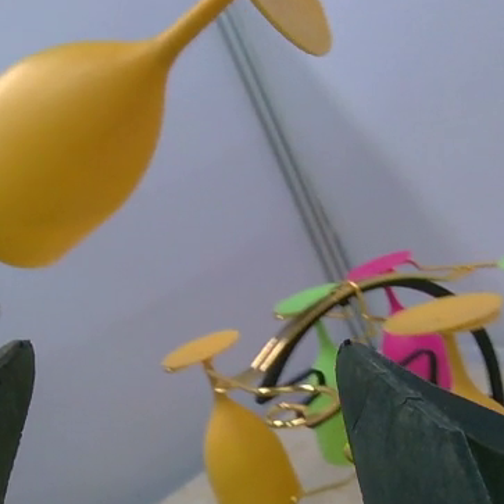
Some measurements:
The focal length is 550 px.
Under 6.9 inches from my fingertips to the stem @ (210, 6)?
Yes
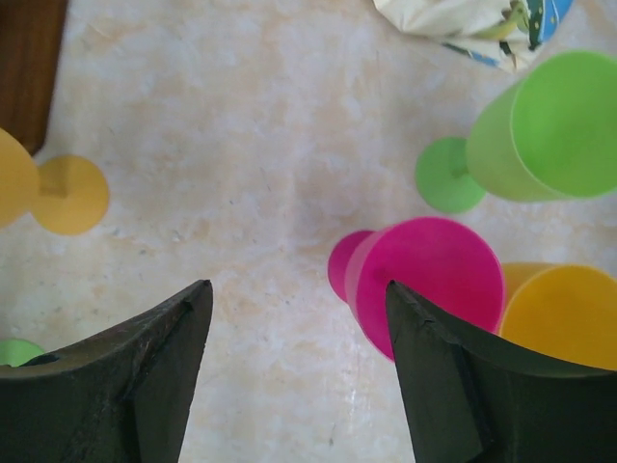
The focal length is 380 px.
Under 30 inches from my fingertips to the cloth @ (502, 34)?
Yes
